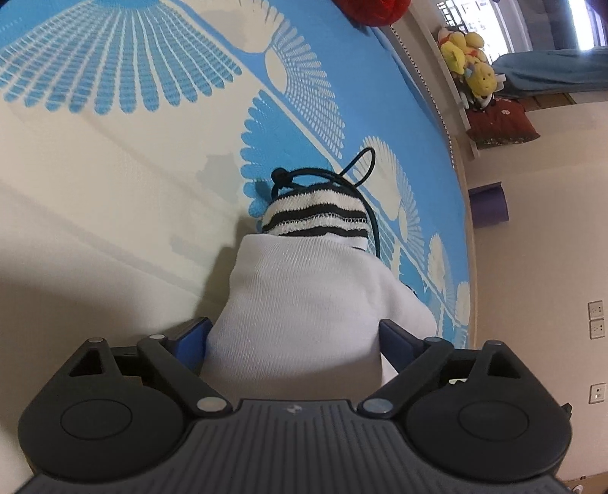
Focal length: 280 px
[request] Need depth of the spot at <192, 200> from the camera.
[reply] ~6.1 in
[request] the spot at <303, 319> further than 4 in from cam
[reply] Yes
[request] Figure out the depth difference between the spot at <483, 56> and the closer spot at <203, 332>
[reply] ~28.5 in
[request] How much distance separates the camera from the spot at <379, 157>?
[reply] ~15.6 in
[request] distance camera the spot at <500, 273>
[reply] ~43.7 in
